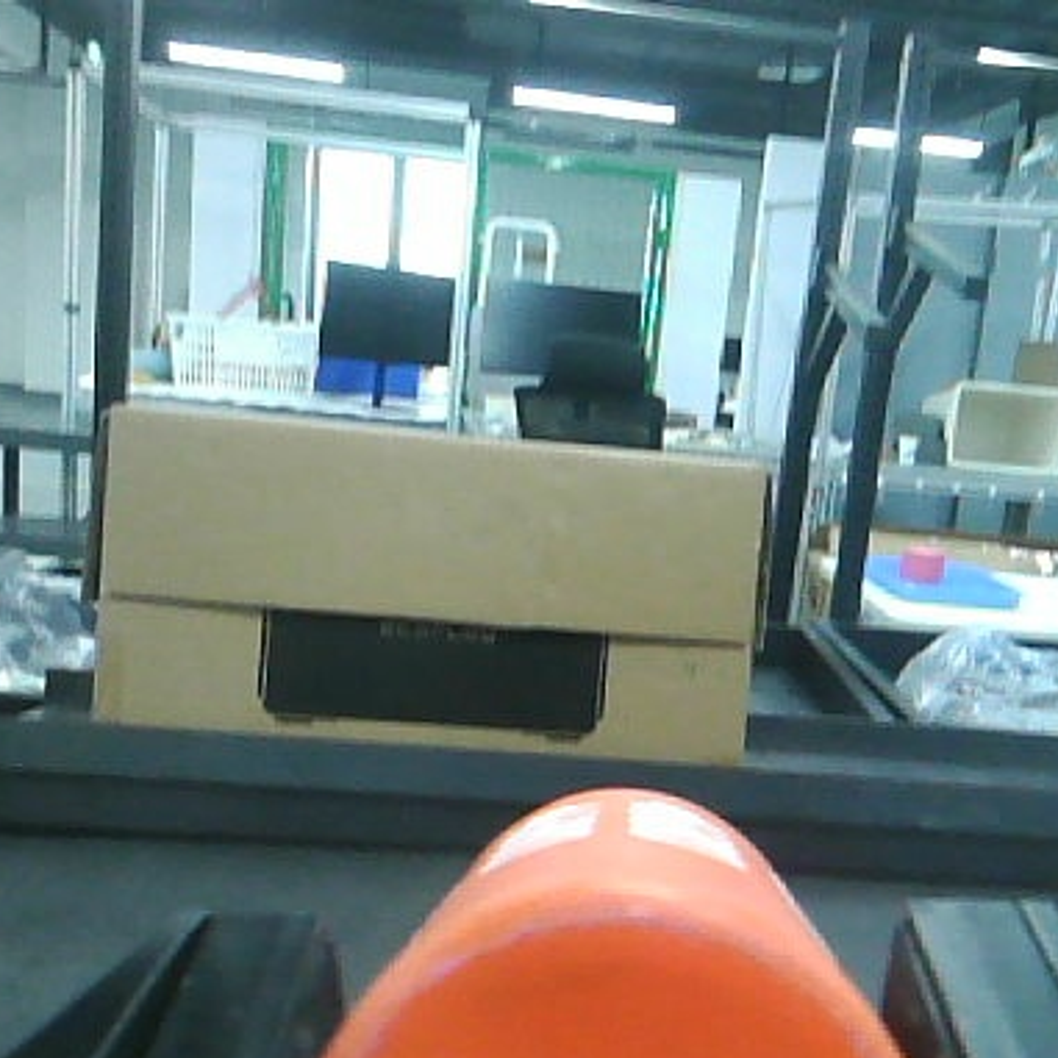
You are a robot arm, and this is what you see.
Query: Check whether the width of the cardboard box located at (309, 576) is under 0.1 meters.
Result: No.
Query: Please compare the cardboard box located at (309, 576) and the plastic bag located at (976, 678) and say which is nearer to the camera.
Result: The cardboard box.
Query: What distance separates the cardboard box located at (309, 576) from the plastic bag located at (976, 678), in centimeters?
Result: 77.5 centimeters.
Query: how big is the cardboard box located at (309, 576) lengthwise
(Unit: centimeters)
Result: 44.7 centimeters.
